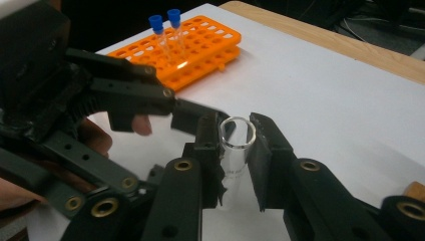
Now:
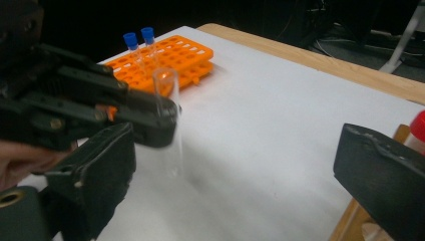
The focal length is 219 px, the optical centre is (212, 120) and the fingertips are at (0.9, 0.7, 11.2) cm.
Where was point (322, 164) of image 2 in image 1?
[358, 167]
